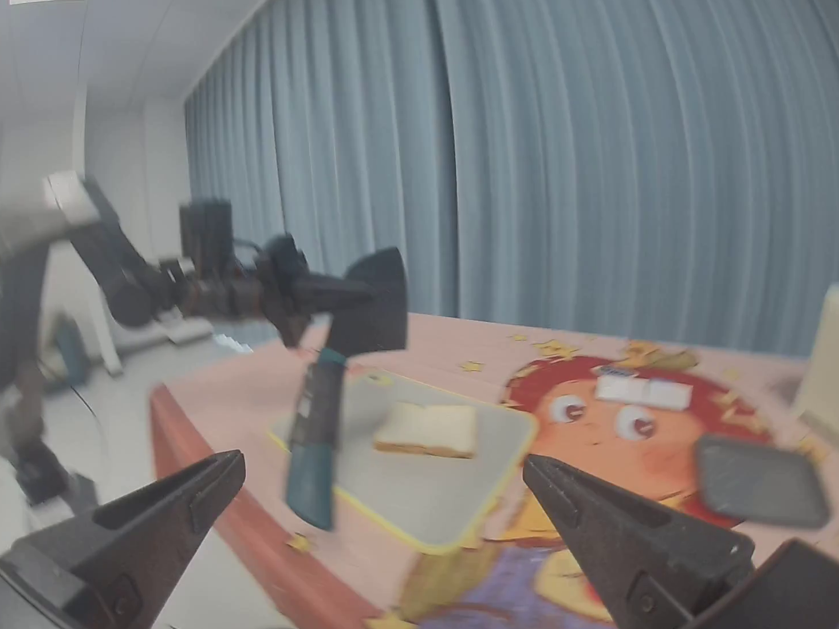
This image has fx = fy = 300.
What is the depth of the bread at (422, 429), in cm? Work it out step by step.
True size ~ 10.0 cm
Endpoints: (379, 427), (477, 432)
Size in pixels = sqrt((477 - 379)**2 + (432 - 427)**2) = 98 px
Distance = focal length * true size / size in pixels = 300 * 10.0 / 98 = 30.6 cm
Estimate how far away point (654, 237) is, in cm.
73.2
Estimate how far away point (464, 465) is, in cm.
24.8
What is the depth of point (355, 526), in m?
0.194
